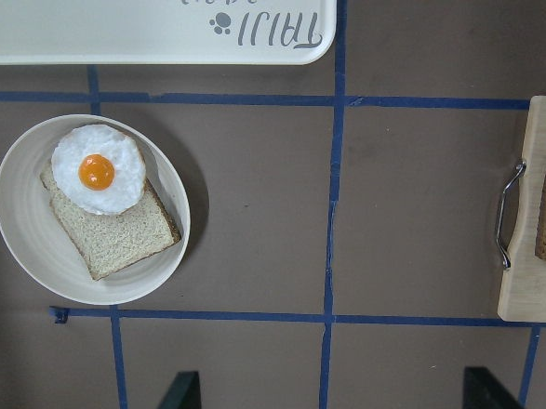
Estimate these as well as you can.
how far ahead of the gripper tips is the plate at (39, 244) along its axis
Close to 30.5 cm.

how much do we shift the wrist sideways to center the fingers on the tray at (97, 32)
Just about 20.5 cm to the left.

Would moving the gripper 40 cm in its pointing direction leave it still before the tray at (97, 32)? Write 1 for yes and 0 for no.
0

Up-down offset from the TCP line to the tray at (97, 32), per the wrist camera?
Shift 21.8 cm up to line up.

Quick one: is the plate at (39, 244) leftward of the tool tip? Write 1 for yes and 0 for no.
1

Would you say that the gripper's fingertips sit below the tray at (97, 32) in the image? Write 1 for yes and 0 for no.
1.

